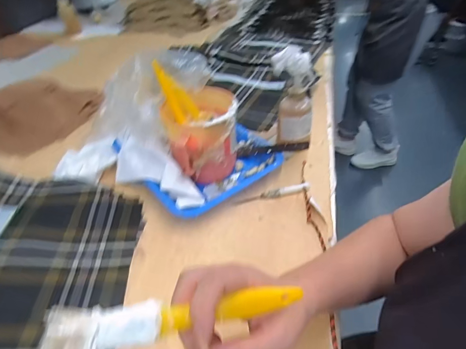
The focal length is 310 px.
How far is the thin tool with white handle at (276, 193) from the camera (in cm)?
49.5
